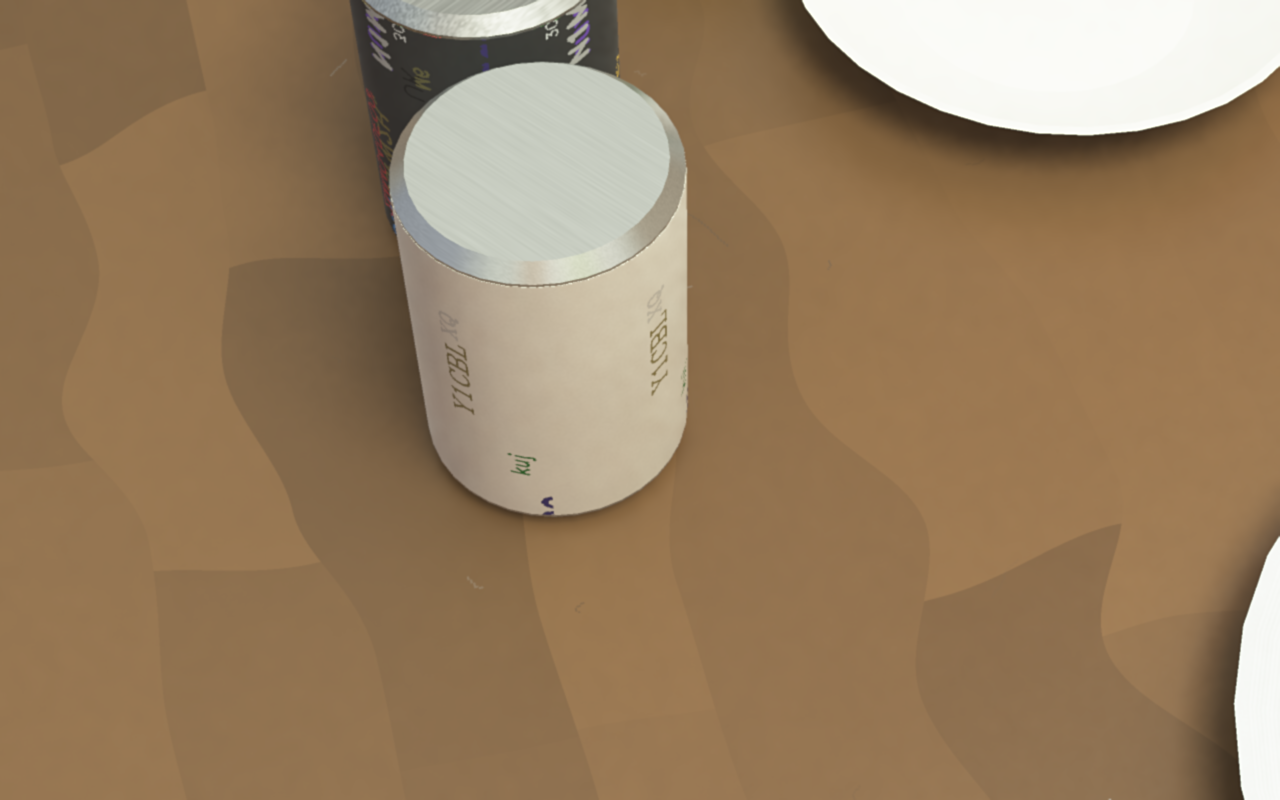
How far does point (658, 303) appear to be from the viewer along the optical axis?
56.3 cm

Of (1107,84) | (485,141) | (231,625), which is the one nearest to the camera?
(485,141)

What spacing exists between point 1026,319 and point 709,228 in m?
0.100

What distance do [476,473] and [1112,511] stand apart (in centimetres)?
17.6

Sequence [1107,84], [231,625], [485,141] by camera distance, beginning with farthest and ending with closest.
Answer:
[1107,84] → [231,625] → [485,141]

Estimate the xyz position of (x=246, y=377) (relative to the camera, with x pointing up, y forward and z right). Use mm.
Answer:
(7, 651, -115)

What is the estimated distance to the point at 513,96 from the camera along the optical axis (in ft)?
1.849

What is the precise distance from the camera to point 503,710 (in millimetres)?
585

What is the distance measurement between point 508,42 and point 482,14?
1.0 centimetres

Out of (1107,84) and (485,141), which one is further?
(1107,84)

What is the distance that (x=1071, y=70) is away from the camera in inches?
28.00

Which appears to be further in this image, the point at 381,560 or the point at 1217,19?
the point at 1217,19

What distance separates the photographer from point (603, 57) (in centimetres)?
61.7

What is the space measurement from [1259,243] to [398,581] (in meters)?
0.279

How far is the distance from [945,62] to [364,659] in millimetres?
274

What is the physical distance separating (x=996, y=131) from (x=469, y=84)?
0.206 metres

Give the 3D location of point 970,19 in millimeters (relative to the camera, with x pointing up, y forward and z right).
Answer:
(124, 725, 108)

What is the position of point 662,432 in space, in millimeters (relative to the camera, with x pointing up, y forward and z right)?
(-9, 609, 6)

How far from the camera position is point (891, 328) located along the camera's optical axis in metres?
0.657

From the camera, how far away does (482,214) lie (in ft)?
1.774

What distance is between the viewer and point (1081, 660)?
590mm

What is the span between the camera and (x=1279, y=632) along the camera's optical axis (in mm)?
570
